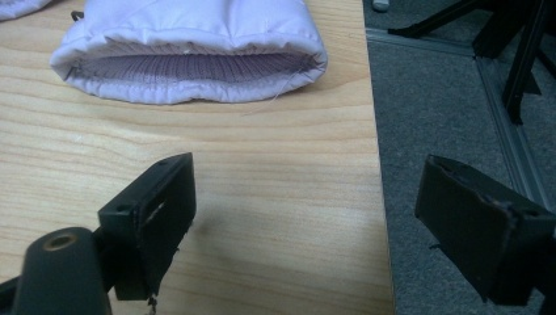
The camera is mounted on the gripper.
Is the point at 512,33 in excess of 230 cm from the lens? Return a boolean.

False

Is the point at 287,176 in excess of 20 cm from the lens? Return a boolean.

False

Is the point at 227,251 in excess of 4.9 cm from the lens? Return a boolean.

True

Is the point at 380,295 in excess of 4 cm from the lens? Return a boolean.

True

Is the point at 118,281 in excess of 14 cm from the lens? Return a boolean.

False

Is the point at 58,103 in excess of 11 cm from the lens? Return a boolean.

True

